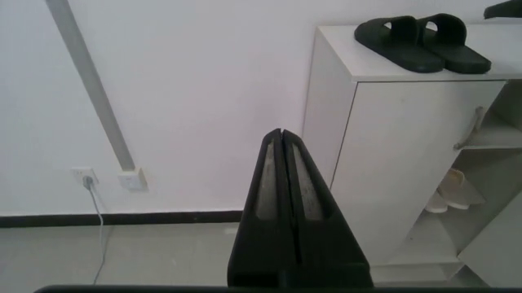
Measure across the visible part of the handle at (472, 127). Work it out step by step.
True size: about 9.2 cm
Endpoints: (460, 149), (484, 108)
Size in pixels = sqrt((484 - 460)^2 + (149 - 108)^2) = 48 px
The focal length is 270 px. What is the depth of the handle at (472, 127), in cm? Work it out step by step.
Depth = focal length * true size / size in pixels = 270 * 9.2 / 48 = 51.8 cm
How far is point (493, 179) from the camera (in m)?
0.77
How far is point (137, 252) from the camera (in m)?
1.04
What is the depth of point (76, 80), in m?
0.73
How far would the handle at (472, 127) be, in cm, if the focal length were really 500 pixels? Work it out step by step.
Depth = focal length * true size / size in pixels = 500 * 9.2 / 48 = 95.8 cm
